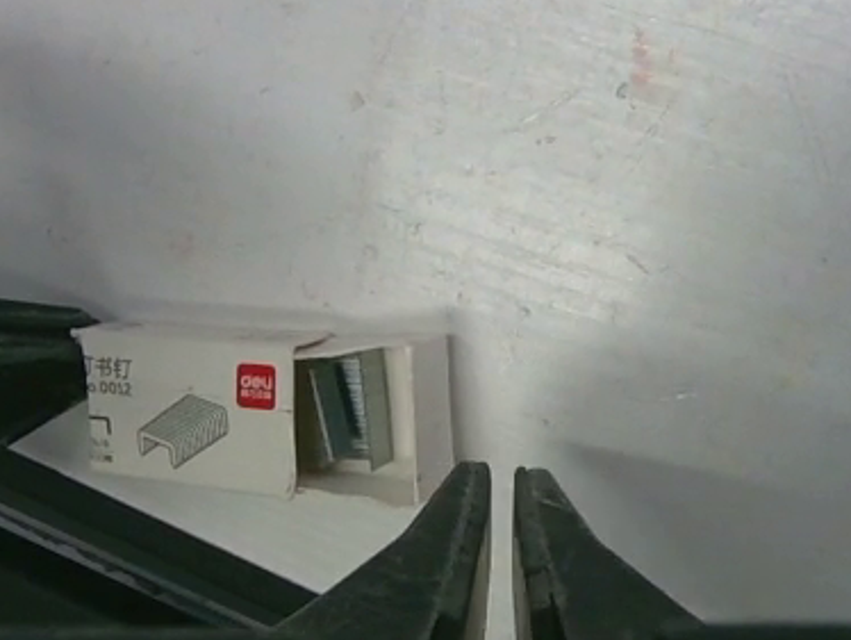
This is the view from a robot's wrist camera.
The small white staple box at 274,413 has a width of 3 cm.
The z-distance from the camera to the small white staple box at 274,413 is 17 cm.
